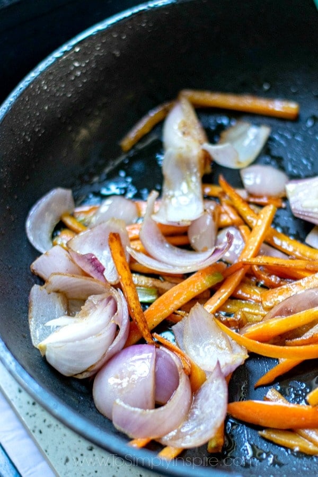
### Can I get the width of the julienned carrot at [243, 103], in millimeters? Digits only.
7

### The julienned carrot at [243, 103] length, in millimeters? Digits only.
54

